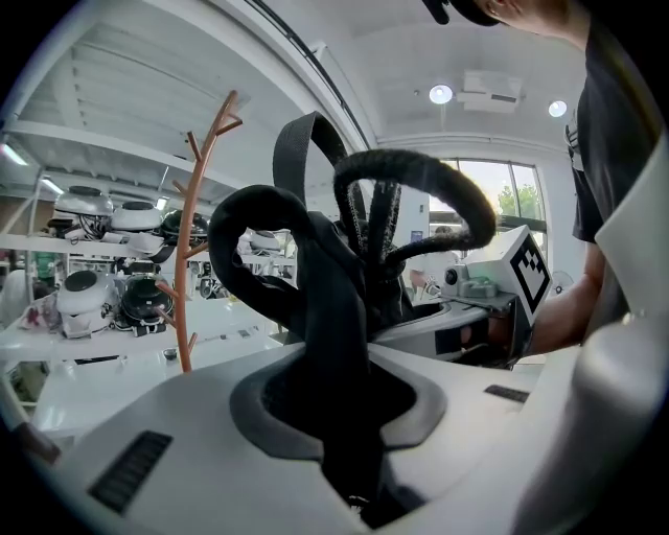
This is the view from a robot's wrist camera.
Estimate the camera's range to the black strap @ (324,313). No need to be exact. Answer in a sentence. The estimated depth of the black strap @ (324,313) from the camera is 0.08 m.
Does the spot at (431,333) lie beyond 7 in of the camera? no
